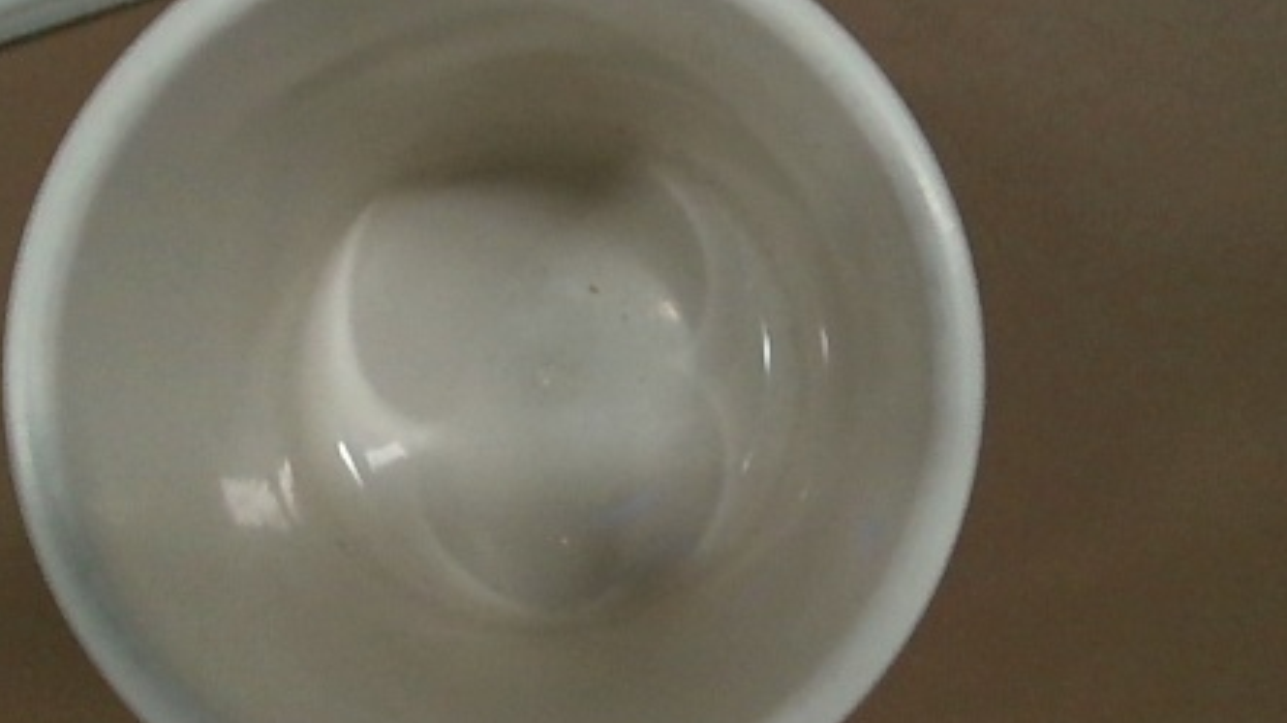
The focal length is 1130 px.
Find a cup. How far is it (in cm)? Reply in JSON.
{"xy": [495, 376], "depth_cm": 18.7}
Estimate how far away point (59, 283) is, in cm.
12.3
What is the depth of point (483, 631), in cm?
17.9
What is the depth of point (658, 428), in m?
0.186
